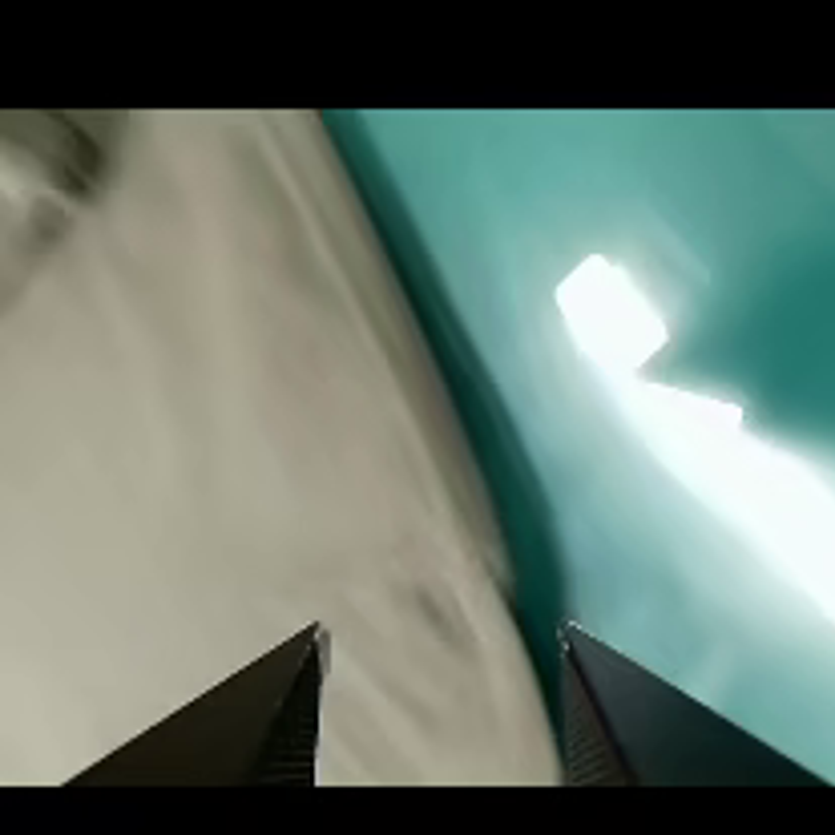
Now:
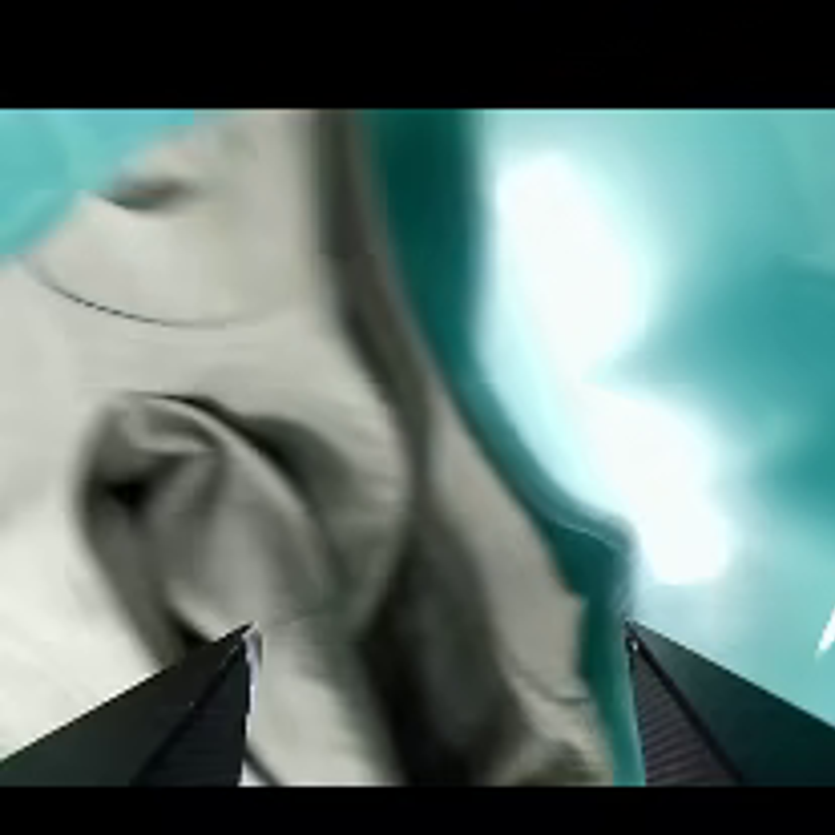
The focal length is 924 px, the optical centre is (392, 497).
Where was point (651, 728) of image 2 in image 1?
on the gripper
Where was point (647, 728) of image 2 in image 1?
on the gripper
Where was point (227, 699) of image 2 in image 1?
on the gripper
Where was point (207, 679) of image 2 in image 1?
on the gripper
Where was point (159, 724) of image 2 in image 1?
on the gripper
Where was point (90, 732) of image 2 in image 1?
on the gripper
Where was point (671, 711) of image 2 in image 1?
on the gripper
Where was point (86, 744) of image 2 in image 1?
on the gripper
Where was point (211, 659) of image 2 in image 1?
on the gripper
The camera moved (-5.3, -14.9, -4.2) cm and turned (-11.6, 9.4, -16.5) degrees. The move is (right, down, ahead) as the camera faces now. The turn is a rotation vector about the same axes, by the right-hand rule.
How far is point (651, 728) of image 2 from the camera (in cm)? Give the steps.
In image 1: it moves with the camera, so can't triangulate
Depth by eye ≈ 18.0 cm
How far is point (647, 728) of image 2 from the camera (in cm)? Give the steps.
In image 1: it moves with the camera, so can't triangulate
Depth by eye ≈ 18.2 cm
